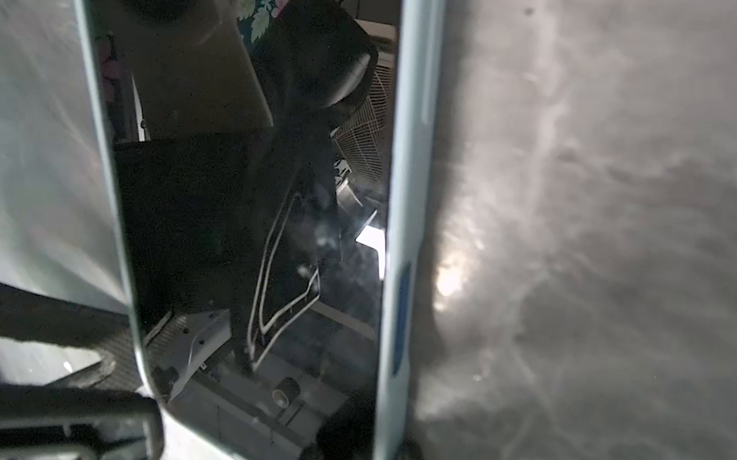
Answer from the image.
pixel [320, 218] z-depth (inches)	3.2
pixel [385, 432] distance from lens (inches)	3.5
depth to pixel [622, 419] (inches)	2.9
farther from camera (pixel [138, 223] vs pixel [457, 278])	pixel [138, 223]
